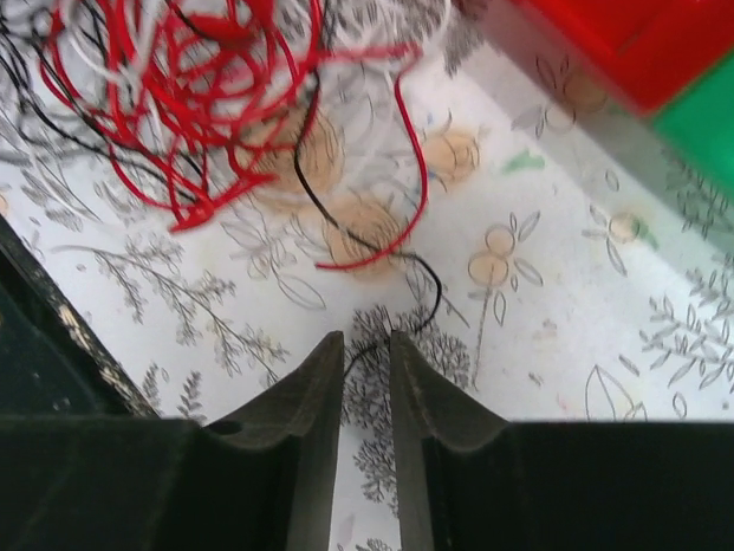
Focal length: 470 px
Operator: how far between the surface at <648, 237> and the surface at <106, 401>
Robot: About 23 centimetres.
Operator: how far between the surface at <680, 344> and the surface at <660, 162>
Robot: About 5 centimetres.
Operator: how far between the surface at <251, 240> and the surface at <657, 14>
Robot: About 13 centimetres.
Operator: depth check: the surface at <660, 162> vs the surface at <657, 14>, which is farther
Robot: It's the surface at <660, 162>.
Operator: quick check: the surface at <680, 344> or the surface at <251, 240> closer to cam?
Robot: The surface at <680, 344> is closer to the camera.
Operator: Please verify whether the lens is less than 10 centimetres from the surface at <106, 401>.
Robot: No
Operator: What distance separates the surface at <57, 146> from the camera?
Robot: Roughly 19 centimetres from the viewpoint.
